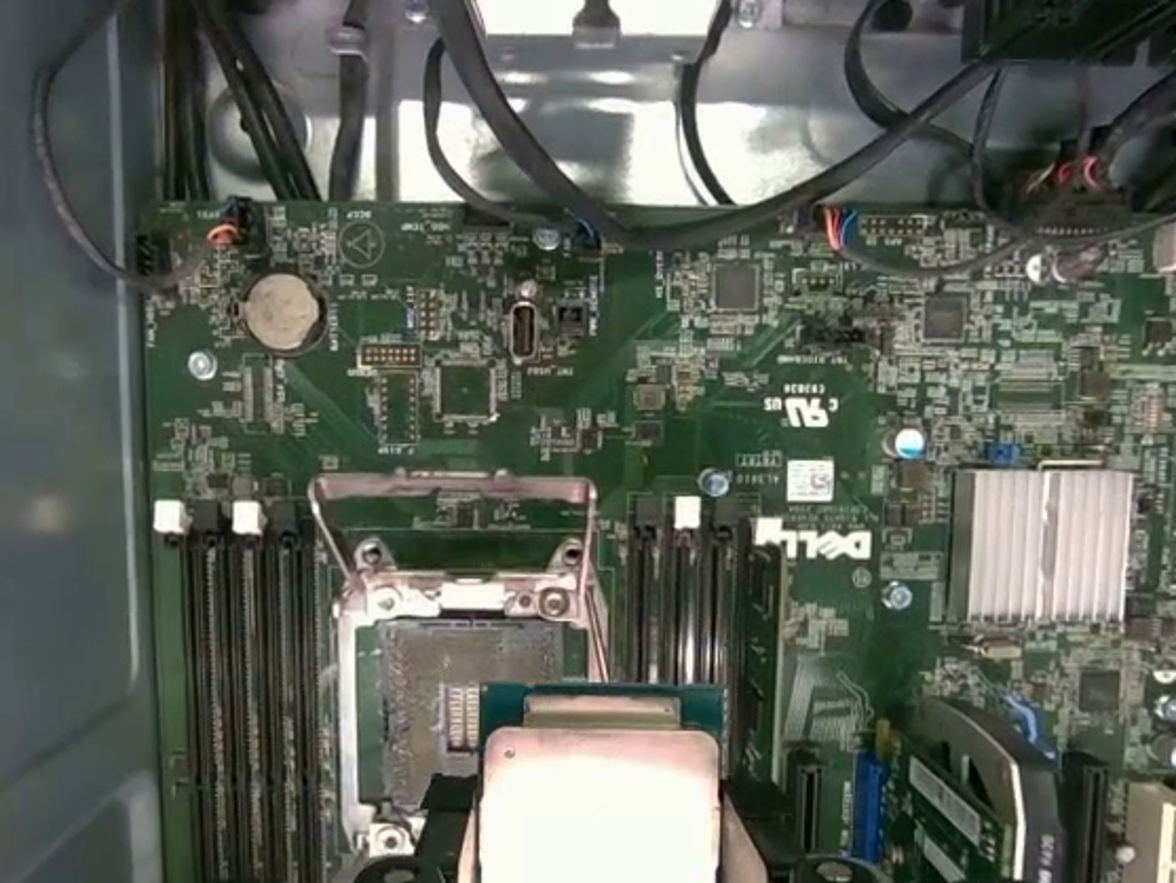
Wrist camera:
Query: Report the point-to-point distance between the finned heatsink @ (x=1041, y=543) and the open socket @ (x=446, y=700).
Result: The vector from the finned heatsink @ (x=1041, y=543) to the open socket @ (x=446, y=700) has a length of 173 millimetres.
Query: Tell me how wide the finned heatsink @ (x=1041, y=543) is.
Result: The breadth of the finned heatsink @ (x=1041, y=543) is about 49 millimetres.
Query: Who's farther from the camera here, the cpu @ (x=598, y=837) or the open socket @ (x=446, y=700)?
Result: Between the cpu @ (x=598, y=837) and the open socket @ (x=446, y=700), the greater distance from the camera belongs to the open socket.
